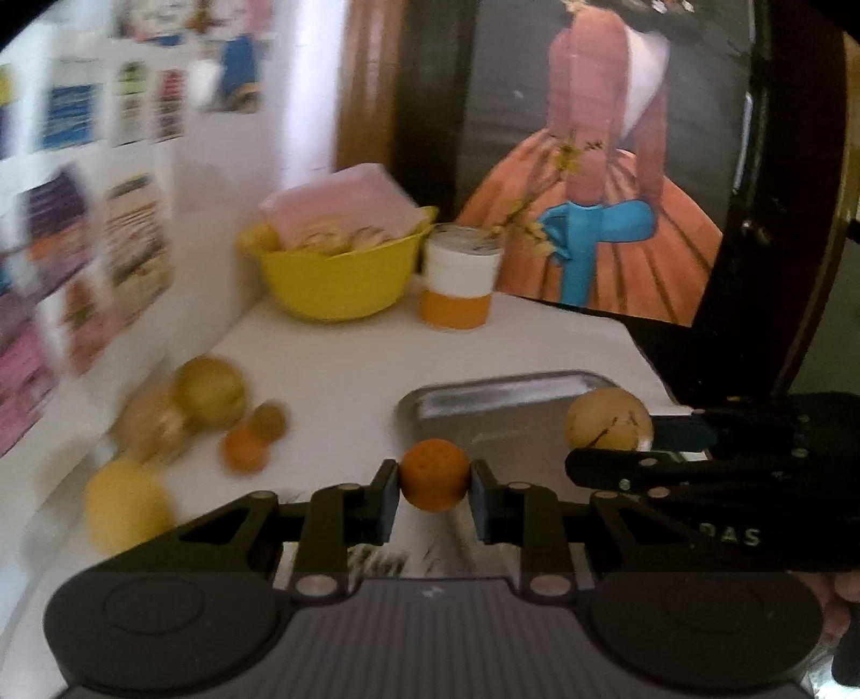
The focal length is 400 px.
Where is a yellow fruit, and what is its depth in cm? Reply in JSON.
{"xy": [126, 503], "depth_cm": 14.8}
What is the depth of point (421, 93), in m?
0.586
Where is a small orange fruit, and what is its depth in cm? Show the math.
Position in the image: (434, 473)
Edges: (433, 438), (436, 512)
Apparent size = sqrt((436 - 433)^2 + (512 - 438)^2) = 74 px
Actual size ≈ 2.5 cm
Distance = focal length * actual size / apparent size = 400 * 2.5 / 74 = 13.5 cm
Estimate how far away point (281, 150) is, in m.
0.441
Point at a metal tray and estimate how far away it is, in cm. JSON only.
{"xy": [511, 385], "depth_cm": 33.5}
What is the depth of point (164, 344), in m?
0.274
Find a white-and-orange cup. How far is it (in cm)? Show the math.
Position in the image: (460, 277)
Edges: (447, 328), (468, 227)
Apparent size = sqrt((468 - 447)^2 + (328 - 227)^2) = 103 px
Actual size ≈ 11.1 cm
Distance = focal length * actual size / apparent size = 400 * 11.1 / 103 = 43.1 cm
